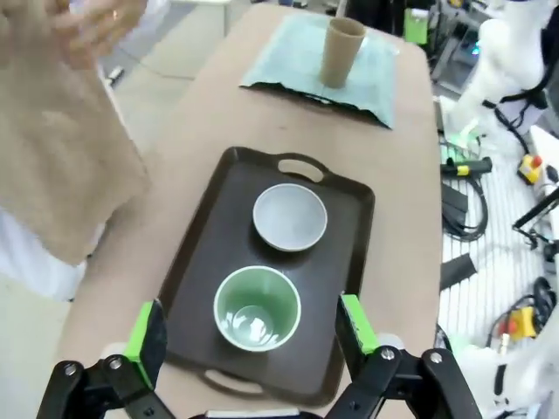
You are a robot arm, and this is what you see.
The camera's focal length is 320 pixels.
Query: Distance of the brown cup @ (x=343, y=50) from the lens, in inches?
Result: Around 23.5 in.
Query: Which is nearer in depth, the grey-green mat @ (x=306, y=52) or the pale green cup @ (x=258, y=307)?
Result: the pale green cup
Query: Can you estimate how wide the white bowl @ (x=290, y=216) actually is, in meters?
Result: Somewhere near 0.115 m.
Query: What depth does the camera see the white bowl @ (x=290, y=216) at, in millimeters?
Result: Roughly 525 mm.
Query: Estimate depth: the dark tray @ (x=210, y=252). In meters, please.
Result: 0.500 m from the camera.
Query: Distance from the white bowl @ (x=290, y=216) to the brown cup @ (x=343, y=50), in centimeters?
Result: They're about 37.7 cm apart.
